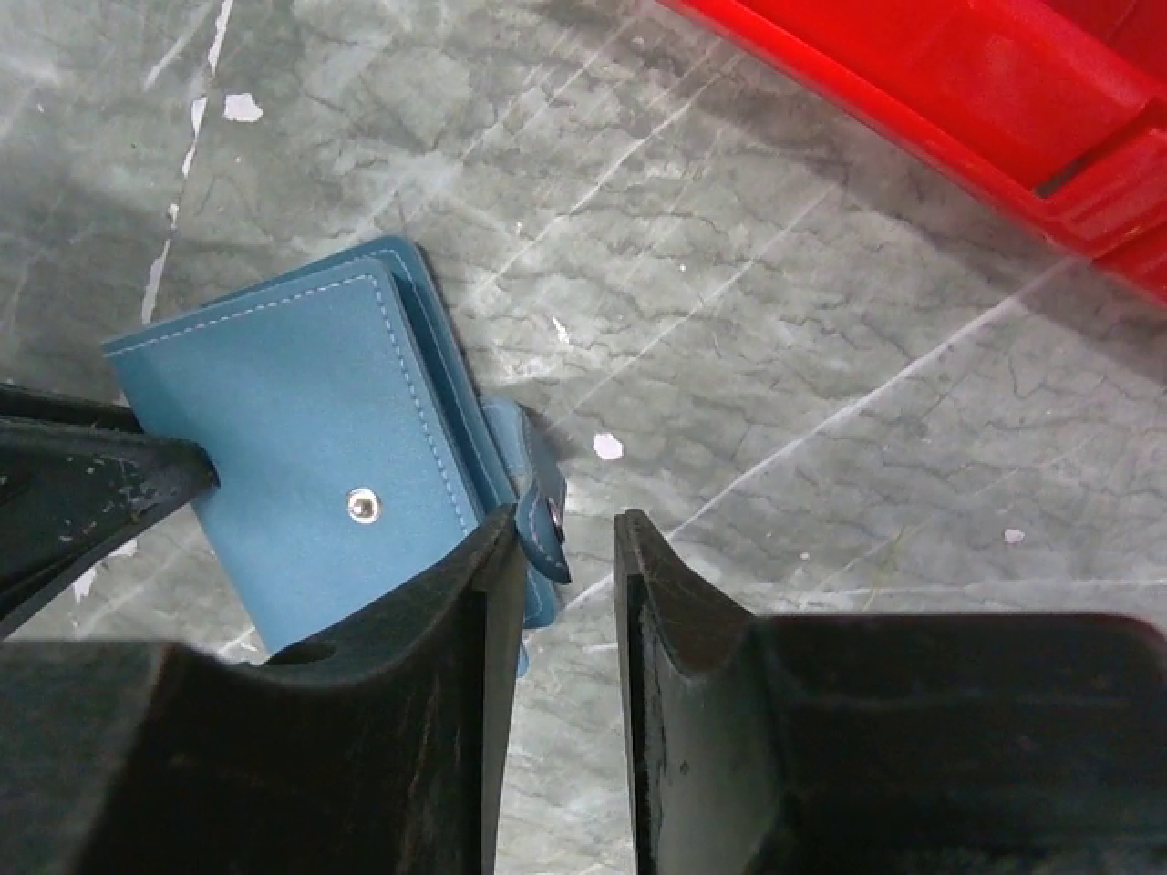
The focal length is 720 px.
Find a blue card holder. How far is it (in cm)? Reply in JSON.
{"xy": [338, 418], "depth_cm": 15.8}
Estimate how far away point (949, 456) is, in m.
0.16
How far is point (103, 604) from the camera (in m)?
0.21
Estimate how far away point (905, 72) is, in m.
0.11
